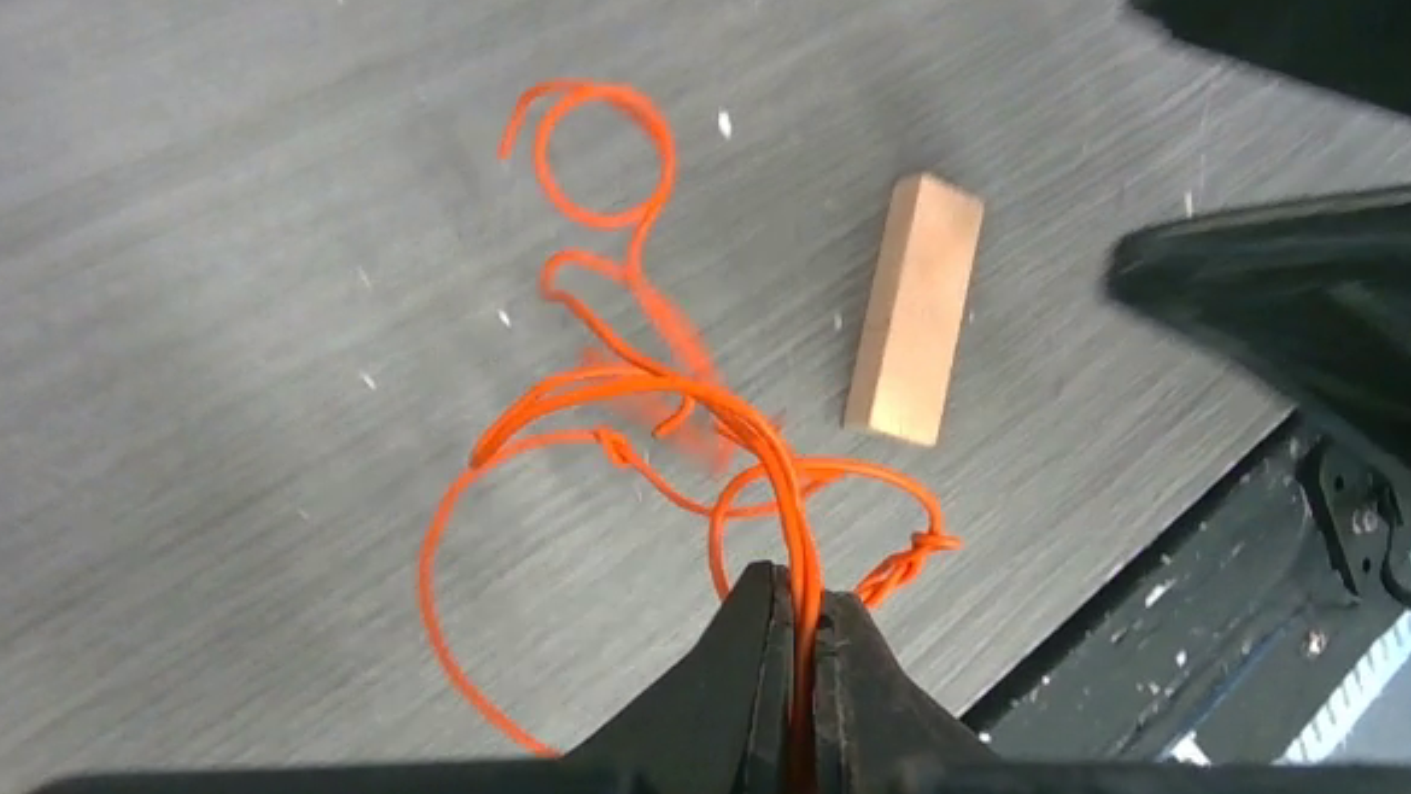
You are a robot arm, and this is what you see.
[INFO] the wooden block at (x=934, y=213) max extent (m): 0.075
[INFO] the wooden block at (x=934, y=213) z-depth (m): 0.301
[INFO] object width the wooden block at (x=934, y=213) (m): 0.028
